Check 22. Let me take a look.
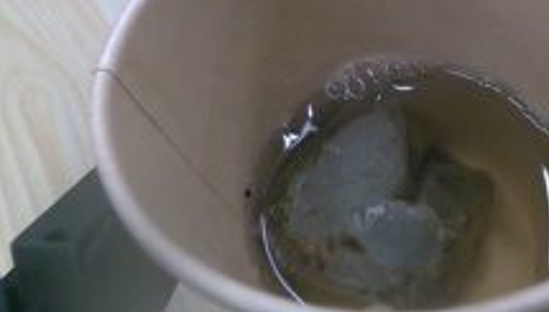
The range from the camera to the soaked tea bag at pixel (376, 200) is 8.7cm.
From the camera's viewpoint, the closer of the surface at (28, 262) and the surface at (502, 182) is the surface at (28, 262).
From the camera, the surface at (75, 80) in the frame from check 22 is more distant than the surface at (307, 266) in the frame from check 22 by 11.3cm.
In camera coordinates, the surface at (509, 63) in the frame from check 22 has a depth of 8.9cm.
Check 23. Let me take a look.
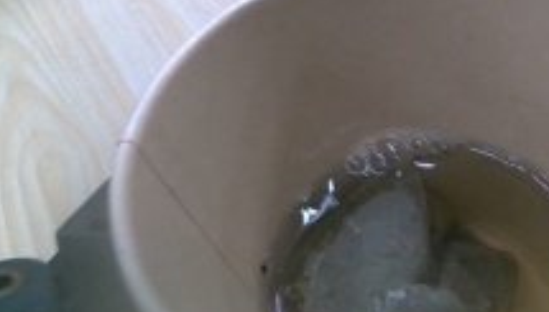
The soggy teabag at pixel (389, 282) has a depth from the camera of 8.4cm.
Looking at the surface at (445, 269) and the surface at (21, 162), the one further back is the surface at (21, 162).
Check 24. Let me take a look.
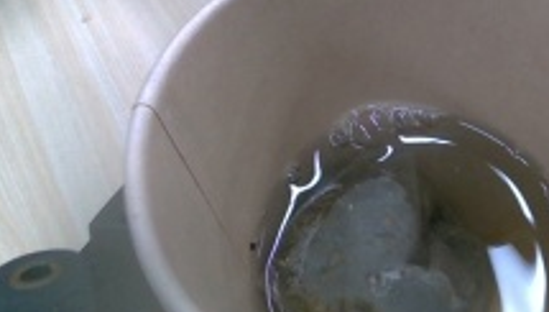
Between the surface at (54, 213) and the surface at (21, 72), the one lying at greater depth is the surface at (21, 72).
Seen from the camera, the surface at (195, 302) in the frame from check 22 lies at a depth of 14.2cm.
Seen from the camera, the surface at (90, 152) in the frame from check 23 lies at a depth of 19.9cm.
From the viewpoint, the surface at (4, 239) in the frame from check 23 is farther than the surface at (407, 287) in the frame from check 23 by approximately 10.0cm.
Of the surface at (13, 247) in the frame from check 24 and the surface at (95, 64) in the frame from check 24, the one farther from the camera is the surface at (95, 64) in the frame from check 24.
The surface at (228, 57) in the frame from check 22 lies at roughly 8.8cm from the camera.
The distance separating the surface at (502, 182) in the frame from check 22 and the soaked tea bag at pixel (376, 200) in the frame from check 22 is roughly 2.3cm.
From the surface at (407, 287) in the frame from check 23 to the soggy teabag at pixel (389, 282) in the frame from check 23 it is 0.3cm.
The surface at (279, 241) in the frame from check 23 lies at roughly 9.2cm from the camera.
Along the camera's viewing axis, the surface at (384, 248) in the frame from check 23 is 8.7cm out.
